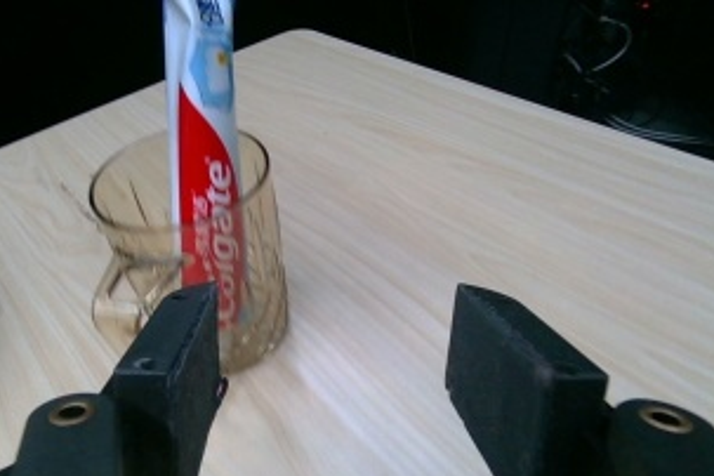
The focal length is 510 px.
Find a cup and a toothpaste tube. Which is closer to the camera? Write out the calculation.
Cup: pixel (130, 182), depth ~ 24.2 cm
Toothpaste tube: pixel (213, 194), depth ~ 21.0 cm
Comparison: 21.0 < 24.2
Closer: toothpaste tube
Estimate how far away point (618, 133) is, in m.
0.37
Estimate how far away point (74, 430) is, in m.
0.06
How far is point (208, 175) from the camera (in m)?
0.21
